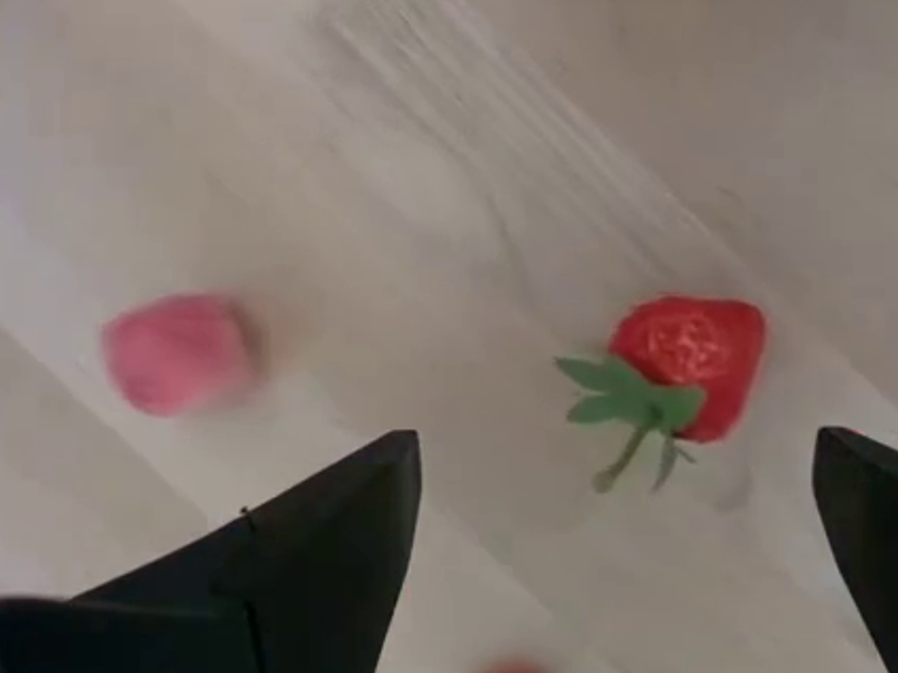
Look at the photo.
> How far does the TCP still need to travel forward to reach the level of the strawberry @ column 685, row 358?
1 inch
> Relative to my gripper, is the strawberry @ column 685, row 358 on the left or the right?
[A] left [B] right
[B] right
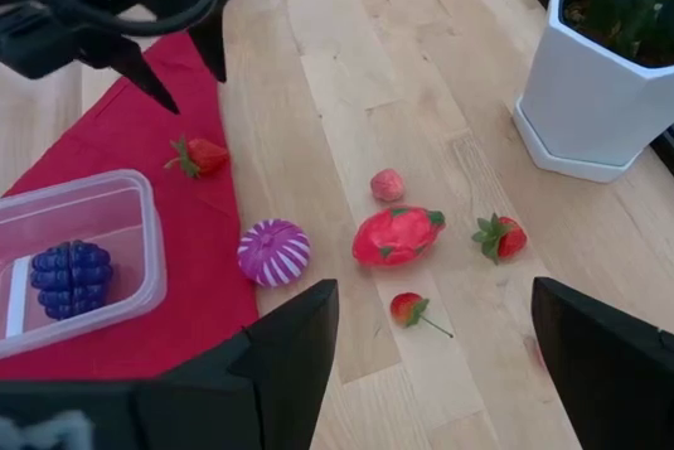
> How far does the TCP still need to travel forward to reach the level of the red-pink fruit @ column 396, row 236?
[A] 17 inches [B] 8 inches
[B] 8 inches
